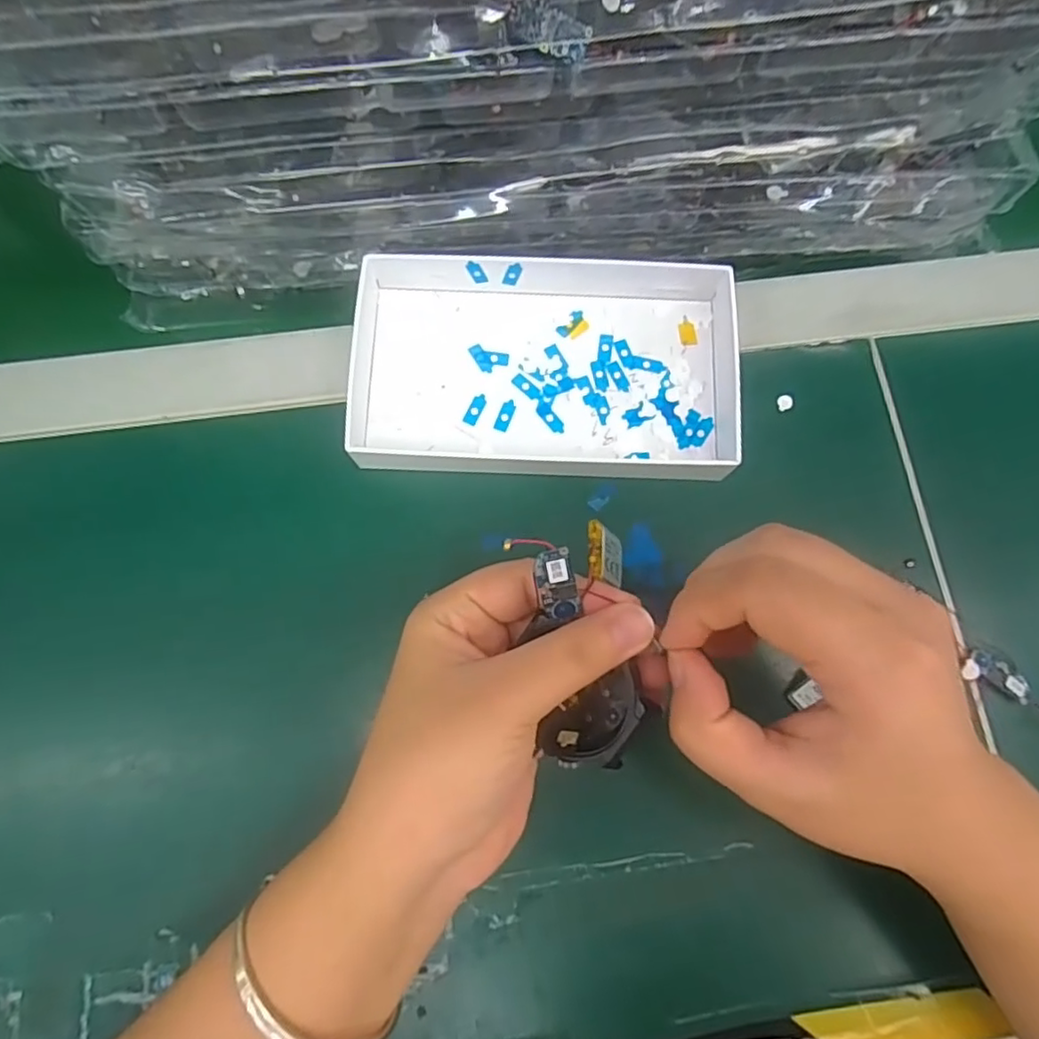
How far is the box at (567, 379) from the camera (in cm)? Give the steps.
Edge pixels: (350, 359), (739, 371)
Physical span: about 18.4 cm
Span in the image = sqrt((739 - 350)^2 + (371 - 359)^2) = 389 px
Focal length: about 640 px
Distance = focal length * physical span / span in the image = 640 * 18.4 / 389 = 30.3 cm
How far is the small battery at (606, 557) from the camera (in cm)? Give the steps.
Edge pixels: (599, 519), (600, 582)
Physical span: about 2.2 cm
Span in the image = sqrt((600 - 599)^2 + (582 - 519)^2) = 63 px
Distance = focal length * physical span / span in the image = 640 * 2.2 / 63 = 22.3 cm
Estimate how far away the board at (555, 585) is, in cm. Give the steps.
Edge pixels: (545, 549), (566, 623)
Physical span: about 2.5 cm
Span in the image = sqrt((566 - 545)^2 + (623 - 549)^2) = 77 px
Distance = focal length * physical span / span in the image = 640 * 2.5 / 77 = 20.8 cm
